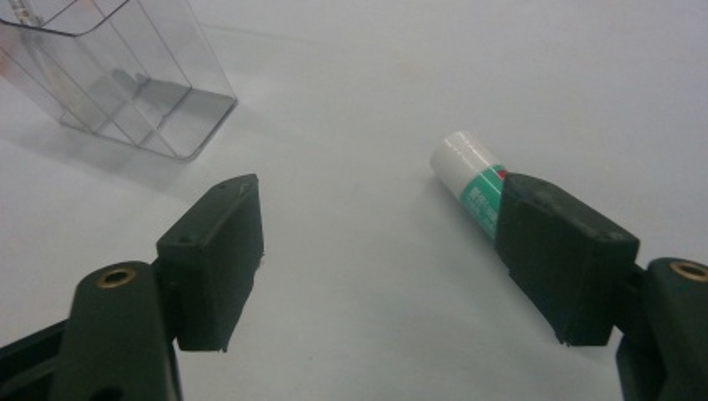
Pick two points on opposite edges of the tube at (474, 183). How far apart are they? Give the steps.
Actual span: about 2.4 cm
Edges: (457, 198), (499, 163)
Apparent span = sqrt((499 - 457)^2 + (198 - 163)^2) = 55 px
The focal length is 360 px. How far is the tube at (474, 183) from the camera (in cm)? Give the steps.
Distance = focal length * actual span / apparent span = 360 * 2.4 / 55 = 15.7 cm
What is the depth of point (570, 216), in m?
0.076
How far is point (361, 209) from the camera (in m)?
0.187
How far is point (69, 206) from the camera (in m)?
0.214
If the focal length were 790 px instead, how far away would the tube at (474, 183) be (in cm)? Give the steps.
Distance = focal length * actual span / apparent span = 790 * 2.4 / 55 = 34.5 cm
